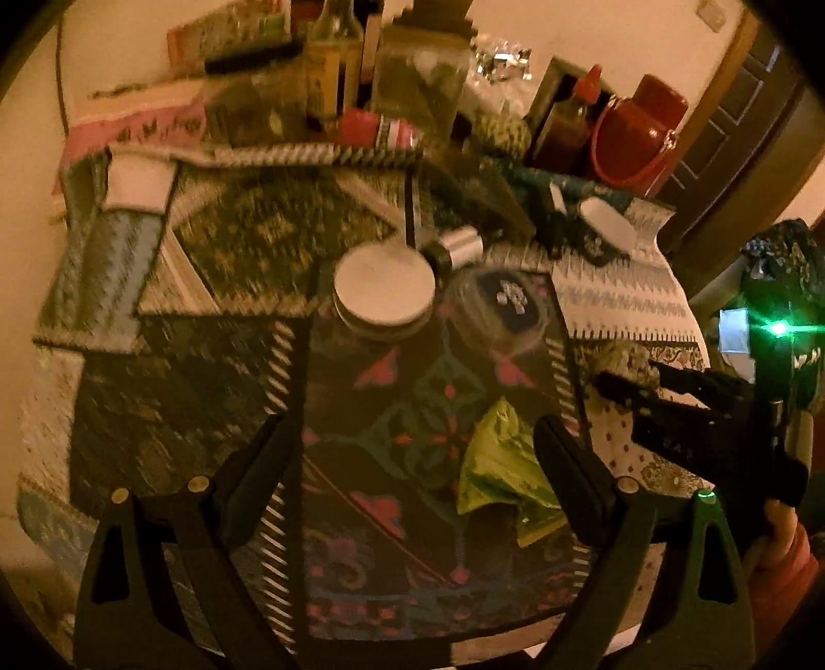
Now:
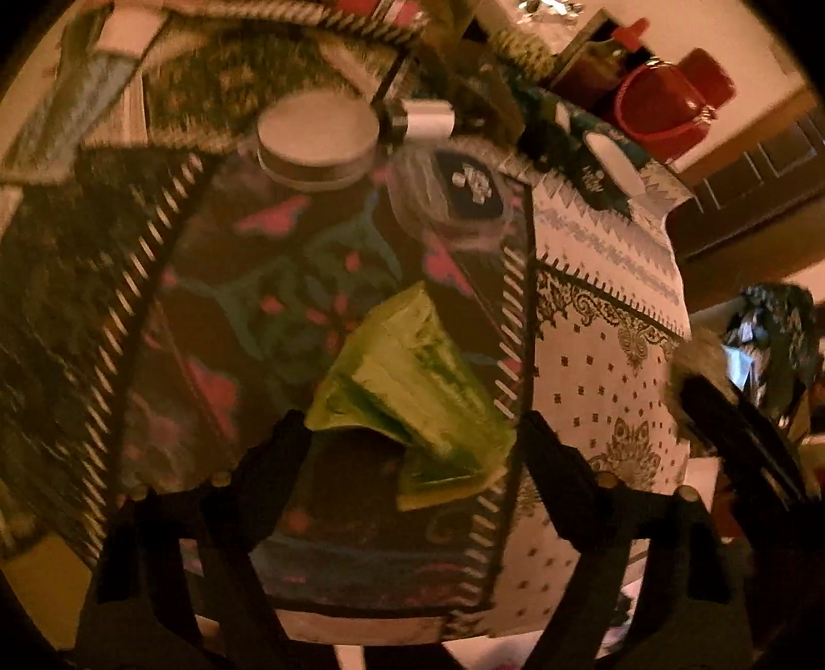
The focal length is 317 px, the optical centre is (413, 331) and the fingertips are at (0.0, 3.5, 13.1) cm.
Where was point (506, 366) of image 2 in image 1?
[569, 429]
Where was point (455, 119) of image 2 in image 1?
[483, 242]
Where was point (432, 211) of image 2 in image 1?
[491, 332]
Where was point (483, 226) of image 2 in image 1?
[529, 331]
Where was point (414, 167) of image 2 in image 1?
[466, 297]
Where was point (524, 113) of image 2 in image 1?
[524, 197]
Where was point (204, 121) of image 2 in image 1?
[271, 285]
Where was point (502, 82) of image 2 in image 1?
[500, 177]
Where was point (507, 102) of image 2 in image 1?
[514, 205]
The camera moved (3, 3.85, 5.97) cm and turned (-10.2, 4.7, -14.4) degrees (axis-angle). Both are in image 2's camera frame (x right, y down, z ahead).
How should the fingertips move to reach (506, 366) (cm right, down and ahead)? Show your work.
Match in image 1: (569, 429)
Lens distortion: too large to triangulate
Depth ≈ 16.1 cm
Right of the camera ≈ 4.9 cm
Down from the camera ≈ 1.8 cm
From the fingertips = (right, down, depth) - fingertips = (4.9, 1.8, 16.1) - (0.0, 3.5, 13.1) = (4.9, -1.7, 3.0) cm
Is that point where the fingertips would close? no
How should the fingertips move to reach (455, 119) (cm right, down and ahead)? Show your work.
Match in image 1: (483, 242)
Lens distortion: too large to triangulate
Depth ≈ 18.0 cm
Right of the camera ≈ 2.9 cm
Down from the camera ≈ -14.5 cm
From the fingertips = (right, down, depth) - fingertips = (2.9, -14.5, 18.0) - (0.0, 3.5, 13.1) = (2.9, -18.0, 4.9) cm
Is that point where the fingertips would close? no
